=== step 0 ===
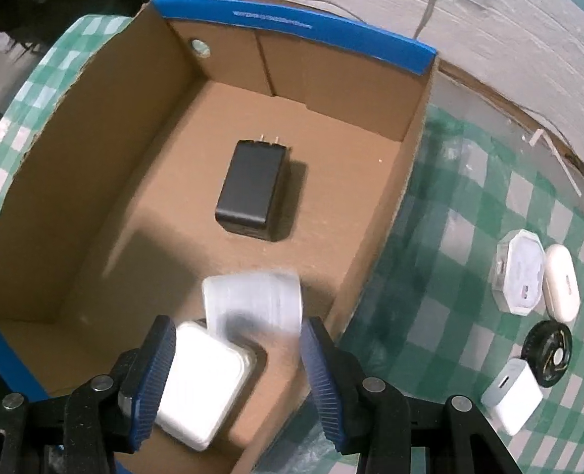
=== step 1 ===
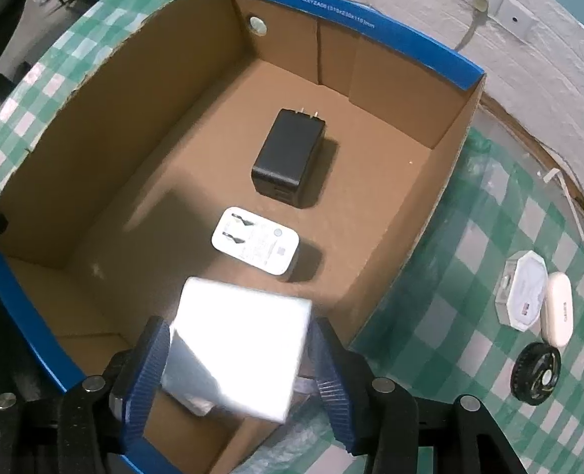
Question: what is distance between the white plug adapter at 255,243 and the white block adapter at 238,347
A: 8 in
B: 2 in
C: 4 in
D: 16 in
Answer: C

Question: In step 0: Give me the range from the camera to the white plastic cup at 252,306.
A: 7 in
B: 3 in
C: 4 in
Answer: A

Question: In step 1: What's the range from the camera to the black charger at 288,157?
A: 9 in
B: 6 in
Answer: A

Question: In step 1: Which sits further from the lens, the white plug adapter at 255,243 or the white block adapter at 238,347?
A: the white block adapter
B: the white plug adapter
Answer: B

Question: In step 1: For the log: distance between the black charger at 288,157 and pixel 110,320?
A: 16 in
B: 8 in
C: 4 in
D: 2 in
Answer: B

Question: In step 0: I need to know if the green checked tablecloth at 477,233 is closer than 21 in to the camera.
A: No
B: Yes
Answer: B

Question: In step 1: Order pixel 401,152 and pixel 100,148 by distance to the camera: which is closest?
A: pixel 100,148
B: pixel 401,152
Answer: A

